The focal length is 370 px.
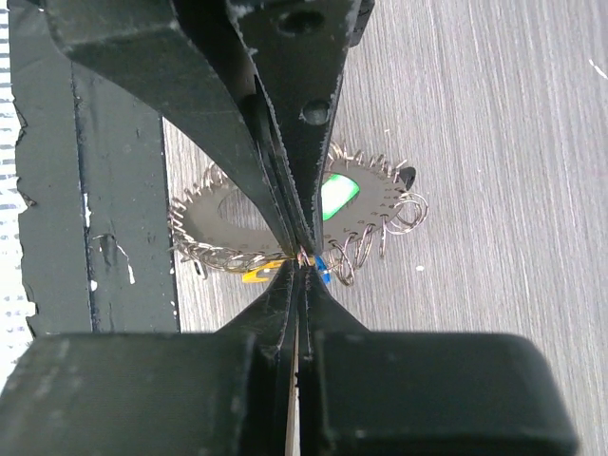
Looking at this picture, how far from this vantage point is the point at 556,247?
31.1cm

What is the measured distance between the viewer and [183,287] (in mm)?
276

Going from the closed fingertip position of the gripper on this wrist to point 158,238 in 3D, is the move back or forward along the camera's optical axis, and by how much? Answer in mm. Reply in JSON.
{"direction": "forward", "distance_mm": 126}

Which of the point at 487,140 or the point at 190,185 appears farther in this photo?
the point at 487,140

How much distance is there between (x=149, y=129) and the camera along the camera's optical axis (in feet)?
0.91

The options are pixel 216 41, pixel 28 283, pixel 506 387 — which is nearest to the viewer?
pixel 506 387

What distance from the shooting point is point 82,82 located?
272mm

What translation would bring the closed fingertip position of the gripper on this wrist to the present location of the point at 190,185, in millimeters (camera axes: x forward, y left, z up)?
(130, 84, 49)

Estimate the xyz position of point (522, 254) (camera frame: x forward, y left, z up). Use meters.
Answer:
(0.308, -0.181, -0.022)

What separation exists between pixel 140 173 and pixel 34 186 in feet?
0.24

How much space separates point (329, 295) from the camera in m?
0.11

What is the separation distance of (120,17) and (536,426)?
0.237ft

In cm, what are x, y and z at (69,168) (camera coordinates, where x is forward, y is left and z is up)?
(26.8, 17.2, 4.3)

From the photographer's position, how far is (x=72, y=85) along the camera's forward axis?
271mm

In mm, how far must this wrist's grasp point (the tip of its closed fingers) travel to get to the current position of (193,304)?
156

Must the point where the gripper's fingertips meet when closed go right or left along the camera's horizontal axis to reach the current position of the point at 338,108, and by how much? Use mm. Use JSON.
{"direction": "right", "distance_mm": 29}

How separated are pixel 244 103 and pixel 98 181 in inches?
9.05

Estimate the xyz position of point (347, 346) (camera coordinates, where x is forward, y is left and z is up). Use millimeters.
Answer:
(34, -4, -11)

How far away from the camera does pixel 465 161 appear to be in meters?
0.30

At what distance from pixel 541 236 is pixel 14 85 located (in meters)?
0.42

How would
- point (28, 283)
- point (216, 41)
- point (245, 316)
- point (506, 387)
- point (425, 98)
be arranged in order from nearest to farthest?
1. point (506, 387)
2. point (216, 41)
3. point (245, 316)
4. point (28, 283)
5. point (425, 98)

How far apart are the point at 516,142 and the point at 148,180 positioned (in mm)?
299

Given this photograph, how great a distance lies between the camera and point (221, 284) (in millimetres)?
279

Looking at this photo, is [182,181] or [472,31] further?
[472,31]

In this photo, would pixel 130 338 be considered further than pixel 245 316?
No

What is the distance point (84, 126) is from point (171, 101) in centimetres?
23.8

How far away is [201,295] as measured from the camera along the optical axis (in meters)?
0.28
